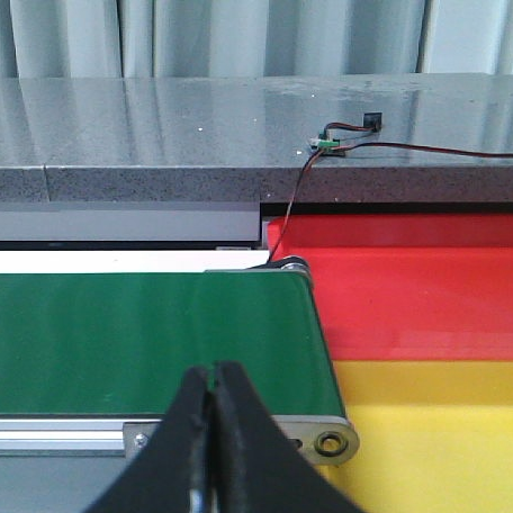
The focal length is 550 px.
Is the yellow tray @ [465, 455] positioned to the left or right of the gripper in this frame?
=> right
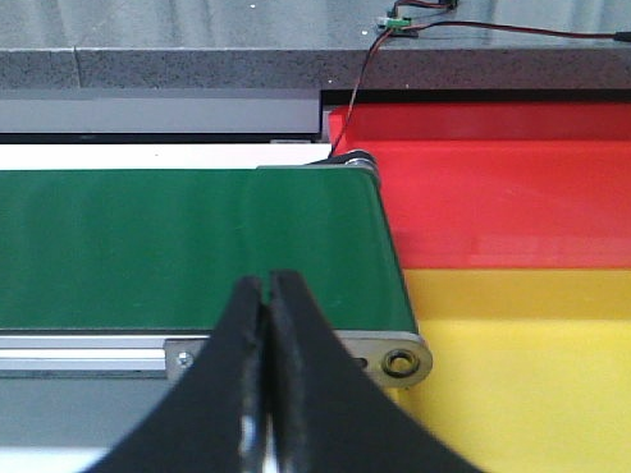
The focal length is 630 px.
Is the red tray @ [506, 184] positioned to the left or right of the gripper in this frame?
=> right
